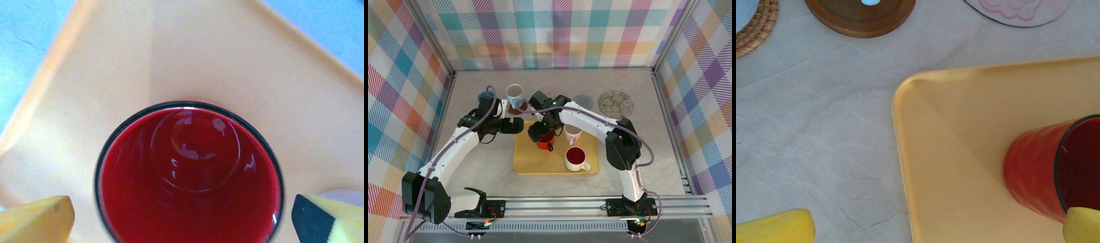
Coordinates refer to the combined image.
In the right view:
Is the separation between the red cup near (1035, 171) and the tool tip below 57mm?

no

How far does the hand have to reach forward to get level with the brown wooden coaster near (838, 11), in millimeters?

It's 184mm.

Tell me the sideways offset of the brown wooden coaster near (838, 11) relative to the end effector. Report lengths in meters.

Just about 0.090m left.

